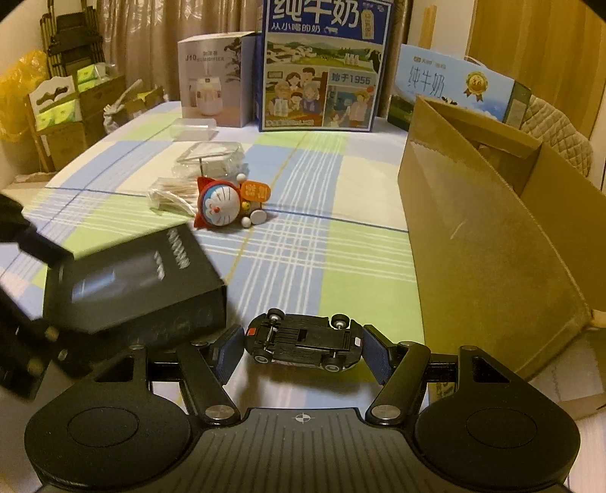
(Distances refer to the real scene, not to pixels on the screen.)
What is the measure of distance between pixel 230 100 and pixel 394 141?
31.1 centimetres

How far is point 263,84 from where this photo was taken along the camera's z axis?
0.40m

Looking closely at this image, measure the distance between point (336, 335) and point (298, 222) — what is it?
169 mm

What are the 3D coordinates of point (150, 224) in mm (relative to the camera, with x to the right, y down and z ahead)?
(-158, -40, 267)

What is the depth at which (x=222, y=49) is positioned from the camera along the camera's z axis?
14.46 inches

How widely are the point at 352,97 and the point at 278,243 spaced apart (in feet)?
1.16

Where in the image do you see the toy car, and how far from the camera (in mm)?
(303,339), 135 mm

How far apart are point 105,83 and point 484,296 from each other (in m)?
1.42

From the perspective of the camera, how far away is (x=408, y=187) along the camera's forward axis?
0.986 feet

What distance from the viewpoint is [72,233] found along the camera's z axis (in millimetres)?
248

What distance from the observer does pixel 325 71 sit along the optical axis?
402 mm

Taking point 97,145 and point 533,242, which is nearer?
point 533,242

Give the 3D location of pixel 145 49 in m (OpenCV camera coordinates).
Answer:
(-0.911, -1.234, 1.109)

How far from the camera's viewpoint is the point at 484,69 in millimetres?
331

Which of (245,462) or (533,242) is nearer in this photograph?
(245,462)

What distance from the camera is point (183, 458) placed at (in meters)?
0.04

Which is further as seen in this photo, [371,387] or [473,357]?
[371,387]

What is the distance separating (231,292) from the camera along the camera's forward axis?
0.21 meters
